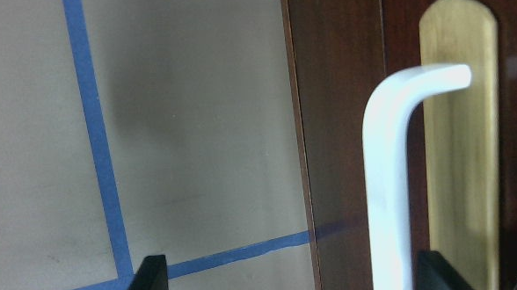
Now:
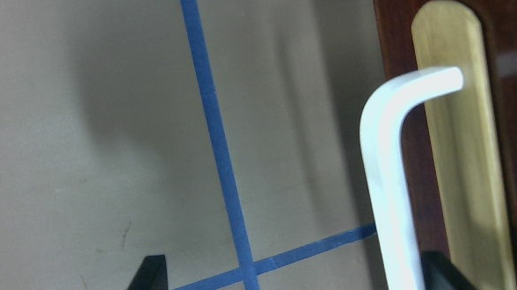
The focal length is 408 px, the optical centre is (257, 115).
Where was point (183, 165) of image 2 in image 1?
[59, 171]
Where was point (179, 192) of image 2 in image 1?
[54, 198]
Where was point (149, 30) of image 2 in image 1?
[25, 27]
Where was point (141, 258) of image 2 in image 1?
[8, 264]
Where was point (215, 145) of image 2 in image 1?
[96, 152]
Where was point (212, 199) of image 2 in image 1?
[90, 207]
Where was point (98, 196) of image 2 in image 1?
out of view
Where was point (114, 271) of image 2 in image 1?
out of view
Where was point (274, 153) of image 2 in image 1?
[162, 164]
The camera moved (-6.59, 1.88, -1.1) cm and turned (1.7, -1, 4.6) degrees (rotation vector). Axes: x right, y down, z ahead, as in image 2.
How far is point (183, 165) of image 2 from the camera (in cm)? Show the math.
Same point in image 1: (59, 171)
Lens distortion: small
Without the rotation = (59, 171) rotated by (-1.7, 1, -4.6) degrees = (72, 198)
Parallax in x = 72 - 183 = -111 px
Pixels from centre = 72 - 257 = -185 px
Depth = (focal length * move right - pixels from centre * move ahead) / parallax = (408 * (-6.59) - (-185) * (-1.1)) / (-111) = (-2688.72 - 203.5) / (-111) = -2892.22 / (-111) = 26.1 cm
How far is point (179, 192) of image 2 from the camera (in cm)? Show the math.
Same point in image 1: (54, 198)
Lens distortion: small
Without the rotation = (54, 198) rotated by (-1.7, 1, -4.6) degrees = (69, 226)
Parallax in x = 69 - 179 = -110 px
Pixels from centre = 69 - 257 = -188 px
Depth = (focal length * move right - pixels from centre * move ahead) / parallax = (408 * (-6.59) - (-188) * (-1.1)) / (-110) = (-2688.72 - 206.8) / (-110) = -2895.52 / (-110) = 26.3 cm
